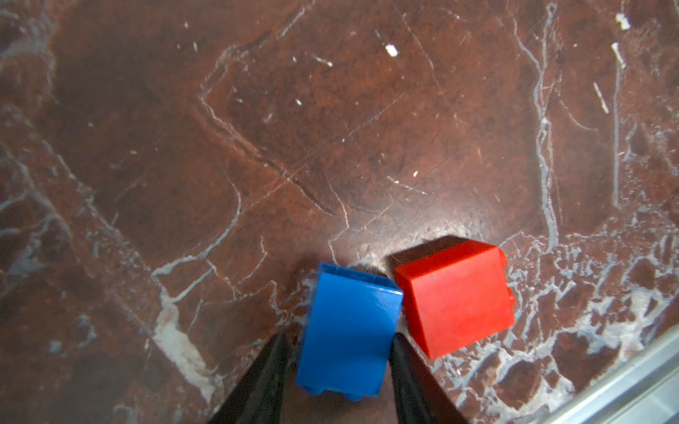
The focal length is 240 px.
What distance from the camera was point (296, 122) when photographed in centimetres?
9.6

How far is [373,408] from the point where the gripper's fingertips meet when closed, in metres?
0.037

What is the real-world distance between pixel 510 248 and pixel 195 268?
0.450 ft

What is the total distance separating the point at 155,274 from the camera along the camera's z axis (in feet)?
0.298

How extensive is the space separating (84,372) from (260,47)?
0.434 ft

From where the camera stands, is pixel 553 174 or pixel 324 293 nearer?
pixel 324 293

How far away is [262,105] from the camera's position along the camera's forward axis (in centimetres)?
9.3

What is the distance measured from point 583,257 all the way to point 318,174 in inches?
5.32

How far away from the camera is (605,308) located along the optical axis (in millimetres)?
120

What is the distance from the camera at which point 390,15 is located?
3.89 inches

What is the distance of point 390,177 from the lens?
10.2cm

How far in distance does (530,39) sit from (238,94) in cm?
13.1

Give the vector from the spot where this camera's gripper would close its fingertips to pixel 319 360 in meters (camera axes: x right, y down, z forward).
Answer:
(-0.006, 0.000, -0.008)

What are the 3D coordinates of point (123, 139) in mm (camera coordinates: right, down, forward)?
(-78, -24, 87)

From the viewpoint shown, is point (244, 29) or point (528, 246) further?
point (528, 246)

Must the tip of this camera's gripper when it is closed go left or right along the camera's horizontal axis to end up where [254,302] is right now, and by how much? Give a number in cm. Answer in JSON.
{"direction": "left", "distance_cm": 3.3}

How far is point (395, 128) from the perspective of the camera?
10.1 cm

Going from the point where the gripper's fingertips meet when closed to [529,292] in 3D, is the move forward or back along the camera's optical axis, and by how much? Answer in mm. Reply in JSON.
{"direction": "forward", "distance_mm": 20}

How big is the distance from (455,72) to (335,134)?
0.059 m

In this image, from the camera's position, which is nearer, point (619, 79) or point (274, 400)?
point (274, 400)

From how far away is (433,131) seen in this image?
104 mm

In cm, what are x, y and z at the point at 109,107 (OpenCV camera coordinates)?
(-8.3, -3.5, 8.6)

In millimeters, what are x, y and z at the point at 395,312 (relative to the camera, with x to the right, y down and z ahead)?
(21, 35, 88)

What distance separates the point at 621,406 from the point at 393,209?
0.520 feet

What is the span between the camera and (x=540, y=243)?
0.373 ft
